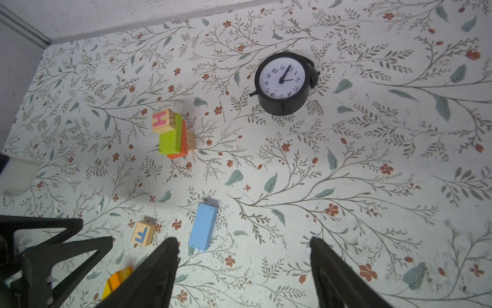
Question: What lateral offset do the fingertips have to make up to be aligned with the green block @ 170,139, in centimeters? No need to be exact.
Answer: left: 11 cm

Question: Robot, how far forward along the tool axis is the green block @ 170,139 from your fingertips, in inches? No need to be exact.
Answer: 7 in

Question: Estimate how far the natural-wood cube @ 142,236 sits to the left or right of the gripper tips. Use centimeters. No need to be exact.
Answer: left: 17 cm

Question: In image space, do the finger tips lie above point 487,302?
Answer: yes

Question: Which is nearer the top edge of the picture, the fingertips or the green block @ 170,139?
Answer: the green block @ 170,139

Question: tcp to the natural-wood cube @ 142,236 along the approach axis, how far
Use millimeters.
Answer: 134 mm

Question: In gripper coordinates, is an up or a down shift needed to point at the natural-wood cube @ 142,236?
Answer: down

